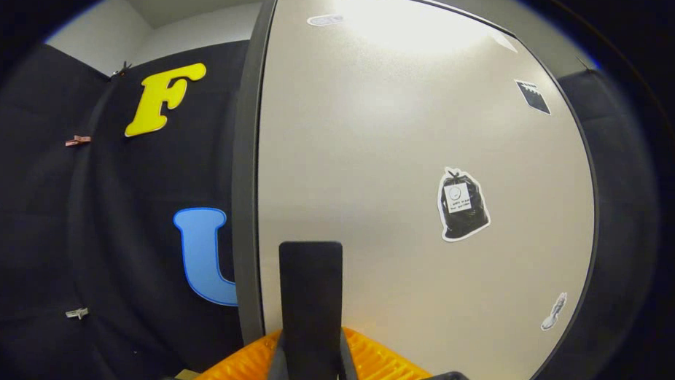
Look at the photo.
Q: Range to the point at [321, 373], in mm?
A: 89 millimetres
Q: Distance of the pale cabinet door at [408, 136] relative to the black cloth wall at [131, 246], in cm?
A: 75 centimetres
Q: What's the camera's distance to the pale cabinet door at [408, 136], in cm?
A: 15 centimetres
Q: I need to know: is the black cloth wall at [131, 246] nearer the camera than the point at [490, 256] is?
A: no
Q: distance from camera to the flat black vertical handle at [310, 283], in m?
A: 0.10 metres
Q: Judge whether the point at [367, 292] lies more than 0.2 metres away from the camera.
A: no
